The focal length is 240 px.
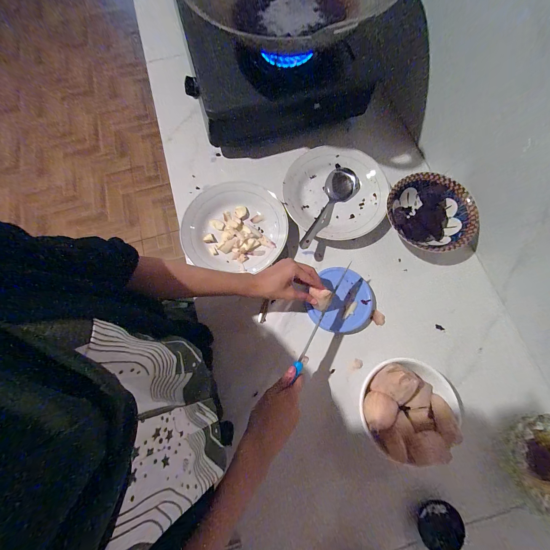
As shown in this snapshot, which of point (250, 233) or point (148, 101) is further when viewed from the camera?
point (148, 101)

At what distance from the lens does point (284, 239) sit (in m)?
0.48

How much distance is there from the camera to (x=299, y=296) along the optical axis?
409mm

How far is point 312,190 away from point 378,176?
0.14 metres

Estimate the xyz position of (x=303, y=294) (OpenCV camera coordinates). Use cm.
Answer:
(5.0, 3.3, 41.5)

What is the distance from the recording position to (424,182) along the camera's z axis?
1.622ft

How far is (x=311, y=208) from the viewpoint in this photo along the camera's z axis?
0.52 meters

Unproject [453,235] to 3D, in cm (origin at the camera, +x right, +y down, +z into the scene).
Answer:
(35.4, -7.8, 47.6)

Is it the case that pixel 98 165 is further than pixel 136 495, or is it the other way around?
pixel 98 165

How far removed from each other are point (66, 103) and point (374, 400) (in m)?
2.03

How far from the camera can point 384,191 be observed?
497 mm

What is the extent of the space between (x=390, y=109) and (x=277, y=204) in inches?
13.76

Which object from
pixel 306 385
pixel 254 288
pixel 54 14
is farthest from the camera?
pixel 54 14

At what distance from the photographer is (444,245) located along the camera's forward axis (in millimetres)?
471

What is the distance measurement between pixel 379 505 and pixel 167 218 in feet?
4.59

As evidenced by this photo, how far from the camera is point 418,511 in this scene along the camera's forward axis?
0.38 meters

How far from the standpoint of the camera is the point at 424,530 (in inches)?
14.59

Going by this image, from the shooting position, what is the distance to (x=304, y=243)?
1.519 ft

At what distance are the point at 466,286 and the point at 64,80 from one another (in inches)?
78.97

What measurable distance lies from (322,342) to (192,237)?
1.099ft

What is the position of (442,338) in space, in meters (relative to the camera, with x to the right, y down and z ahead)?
(0.327, 0.125, 0.469)

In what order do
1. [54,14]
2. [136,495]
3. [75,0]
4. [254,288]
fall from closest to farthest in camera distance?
[136,495] → [254,288] → [75,0] → [54,14]

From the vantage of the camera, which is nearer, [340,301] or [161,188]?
[340,301]
